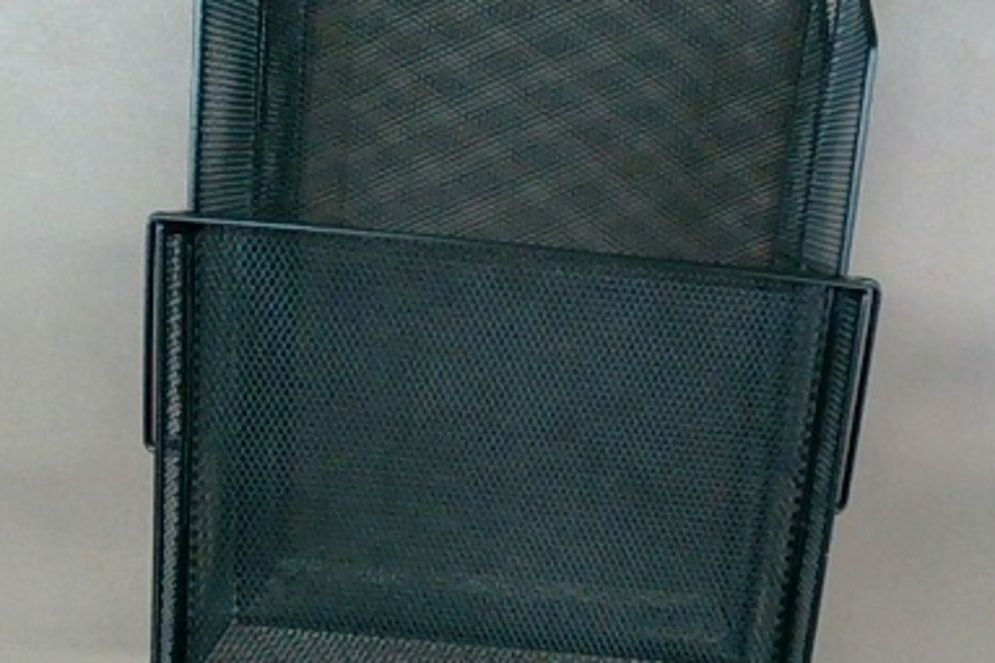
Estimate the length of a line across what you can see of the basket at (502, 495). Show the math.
Actual size: about 25.3 cm
Edge pixels: (158, 476), (828, 537)
Size in the image = sqrt((828 - 158)^2 + (537 - 476)^2) = 673 px
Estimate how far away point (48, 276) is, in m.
0.50
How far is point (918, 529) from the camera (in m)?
0.53
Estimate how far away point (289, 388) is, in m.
0.48
